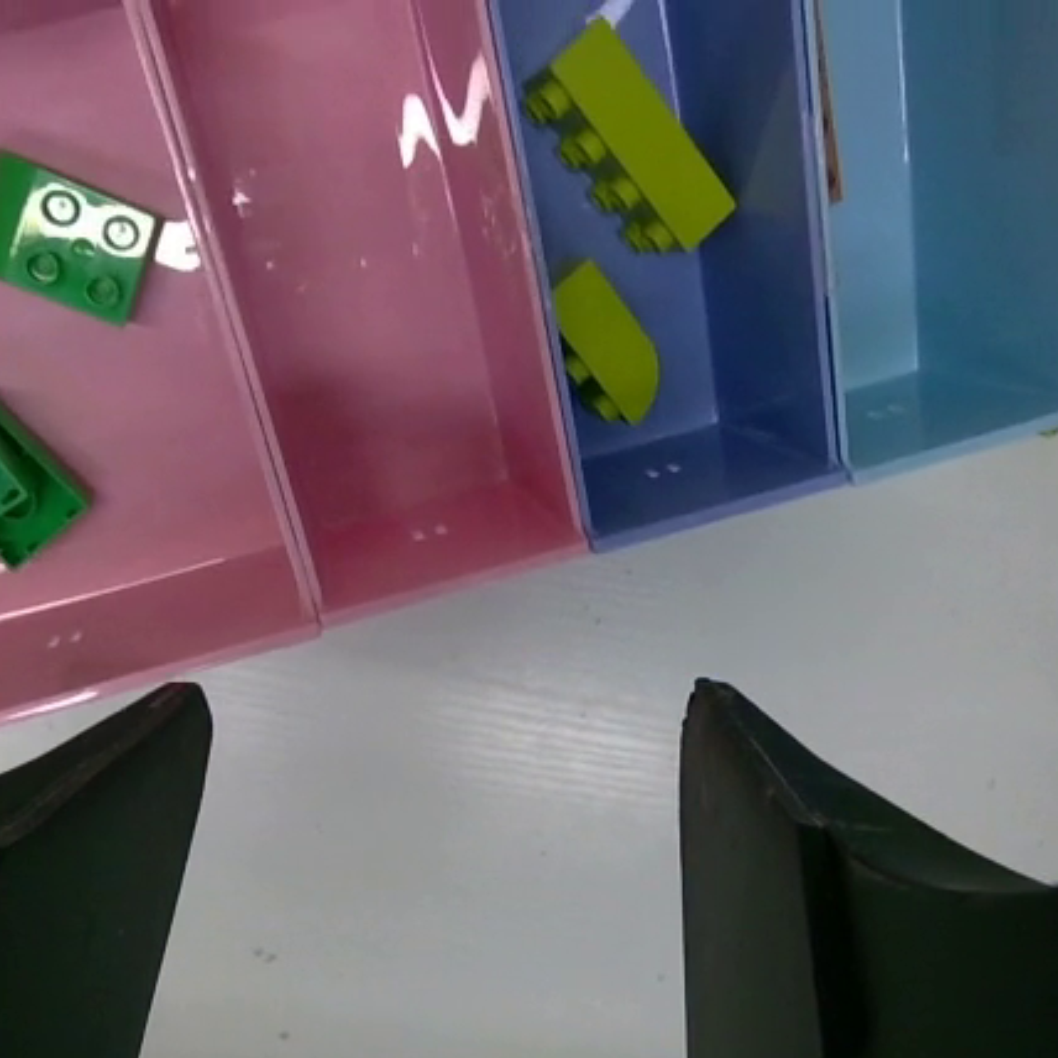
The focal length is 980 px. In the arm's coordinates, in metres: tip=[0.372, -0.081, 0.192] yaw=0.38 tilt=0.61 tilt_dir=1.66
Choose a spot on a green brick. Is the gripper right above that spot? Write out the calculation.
Green brick: pixel (609, 112)
Going straight down, the gripper lands at: (321, 497)
Offset right in the image ≈ 0.078 m
Offset up in the image ≈ 0.110 m
Image right, in the arm's axes = (cos(yaw), sin(yaw)) = (cos(0.38), sin(0.38)) = (0.929, 0.371)
Image up, in the arm's axes = (-sin(yaw), cos(yaw)) = (-0.371, 0.929)
Move = offset right · image right + offset up · image up = 0.078 · (0.929, 0.371) + 0.110 · (-0.371, 0.929) = (0.032, 0.131) m
Goal = tip + move = (0.372, -0.081) + (0.032, 0.131) = (0.404, 0.050) m
Distance to move = √(0.032² + 0.131²) = 0.135 m
Lined up (within 0.02 m)? 0.135 ≥ 0.02, so no
